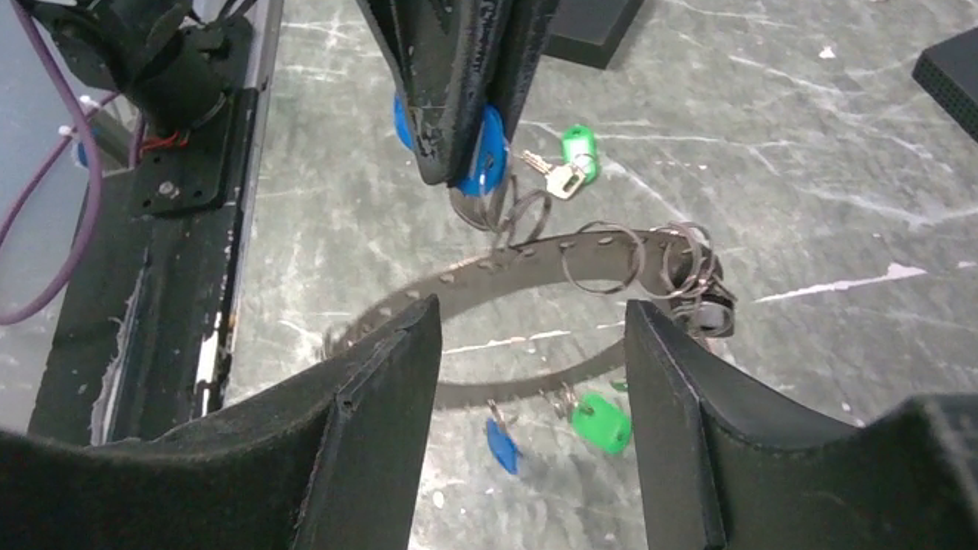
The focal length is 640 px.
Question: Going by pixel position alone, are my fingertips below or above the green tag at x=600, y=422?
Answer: Above

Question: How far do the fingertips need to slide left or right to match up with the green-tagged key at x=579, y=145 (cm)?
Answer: Right: 2.0 cm

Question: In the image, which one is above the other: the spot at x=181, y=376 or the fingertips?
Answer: The fingertips

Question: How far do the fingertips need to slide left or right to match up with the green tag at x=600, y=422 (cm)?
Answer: Right: 2.9 cm

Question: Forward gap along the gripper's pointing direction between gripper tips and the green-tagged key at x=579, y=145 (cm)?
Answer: Approx. 25.6 cm

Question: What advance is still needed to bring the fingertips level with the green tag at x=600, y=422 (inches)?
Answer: Approx. 2.7 in

